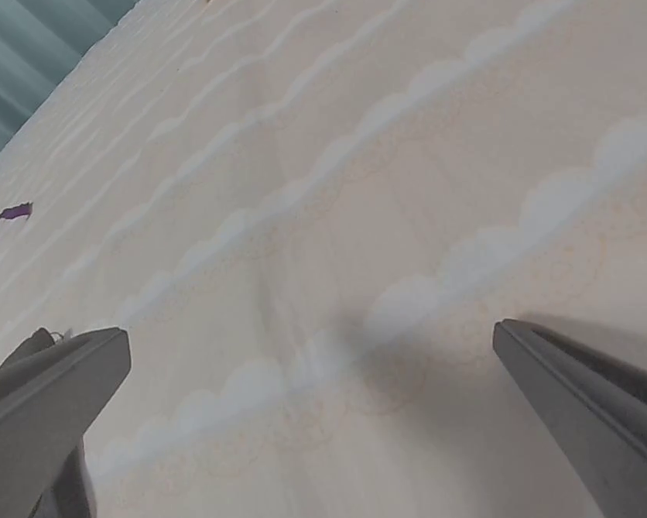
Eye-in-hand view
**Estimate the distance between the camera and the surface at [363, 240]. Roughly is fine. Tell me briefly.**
Maybe 14 cm.

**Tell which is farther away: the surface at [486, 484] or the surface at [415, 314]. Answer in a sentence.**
The more distant is the surface at [415, 314].

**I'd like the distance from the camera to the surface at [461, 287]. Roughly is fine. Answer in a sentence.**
It's about 12 cm away.

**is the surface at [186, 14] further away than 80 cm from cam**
No

